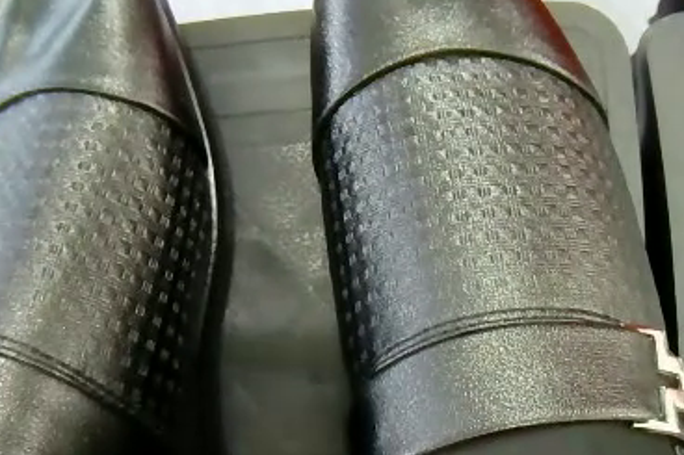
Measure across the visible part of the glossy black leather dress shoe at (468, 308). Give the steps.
Actual size ≈ 7.1 cm
Opposite edges: (342, 327), (651, 281)
Size in pixels = sqrt((651 - 342)^2 + (327 - 281)^2) = 312 px
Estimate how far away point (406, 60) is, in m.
0.152
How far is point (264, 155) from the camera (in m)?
0.207
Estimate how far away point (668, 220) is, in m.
0.200
